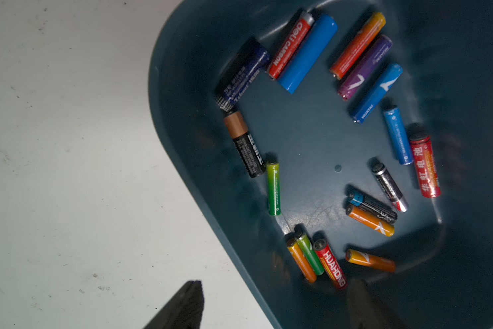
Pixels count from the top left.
The remaining forward travel before the fingers are even with the small blue battery at (324, 29) is 0.098 m.
Looking through the camera, the purple battery at (370, 61) is about 0.148 m away.
The gripper-frame vertical offset from the gripper line to the orange battery at (374, 24) comes out to 0.099 m up.
